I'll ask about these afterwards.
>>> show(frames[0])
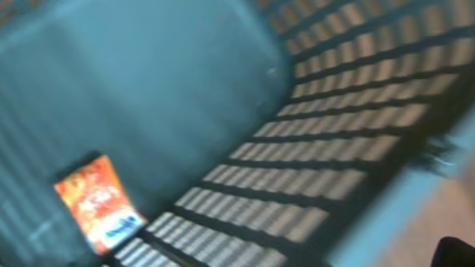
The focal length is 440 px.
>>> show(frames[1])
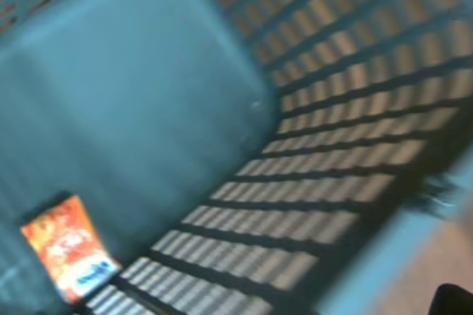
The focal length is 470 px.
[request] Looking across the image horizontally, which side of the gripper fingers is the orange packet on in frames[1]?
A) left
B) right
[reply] A) left
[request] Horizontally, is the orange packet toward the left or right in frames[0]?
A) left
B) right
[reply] A) left
